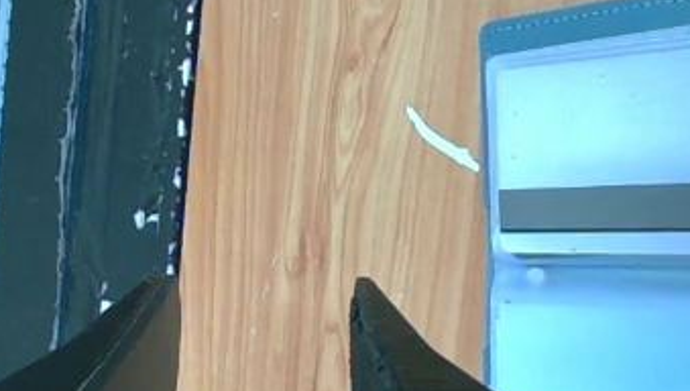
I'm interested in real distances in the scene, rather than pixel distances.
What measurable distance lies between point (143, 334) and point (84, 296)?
0.27 metres

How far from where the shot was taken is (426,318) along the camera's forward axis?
28.6 centimetres

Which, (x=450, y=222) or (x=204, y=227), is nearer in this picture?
(x=450, y=222)

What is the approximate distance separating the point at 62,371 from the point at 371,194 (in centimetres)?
20.7

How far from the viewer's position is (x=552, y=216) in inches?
9.98

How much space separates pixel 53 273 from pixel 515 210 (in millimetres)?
220

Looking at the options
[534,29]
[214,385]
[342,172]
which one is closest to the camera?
[534,29]

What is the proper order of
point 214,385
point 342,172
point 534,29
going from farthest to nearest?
point 214,385, point 342,172, point 534,29

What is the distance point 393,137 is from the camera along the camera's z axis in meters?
0.30

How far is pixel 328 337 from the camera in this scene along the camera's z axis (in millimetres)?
307

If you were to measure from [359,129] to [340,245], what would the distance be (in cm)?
4.1

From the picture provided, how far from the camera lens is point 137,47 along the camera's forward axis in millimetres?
368

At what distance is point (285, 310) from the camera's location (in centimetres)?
31.7

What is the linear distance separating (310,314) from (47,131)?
0.539 feet

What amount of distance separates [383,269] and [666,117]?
0.342 ft

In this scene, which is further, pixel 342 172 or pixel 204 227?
pixel 204 227

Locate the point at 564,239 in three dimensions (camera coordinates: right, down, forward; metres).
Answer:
(0.061, 0.012, 0.252)

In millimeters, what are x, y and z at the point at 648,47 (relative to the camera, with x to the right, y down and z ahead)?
(81, -40, 240)

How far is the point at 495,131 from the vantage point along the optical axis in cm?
26.4

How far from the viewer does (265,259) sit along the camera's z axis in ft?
1.06

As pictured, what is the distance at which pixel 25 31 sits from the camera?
15.97 inches

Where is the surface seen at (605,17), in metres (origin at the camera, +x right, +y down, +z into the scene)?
(0.074, -0.051, 0.255)
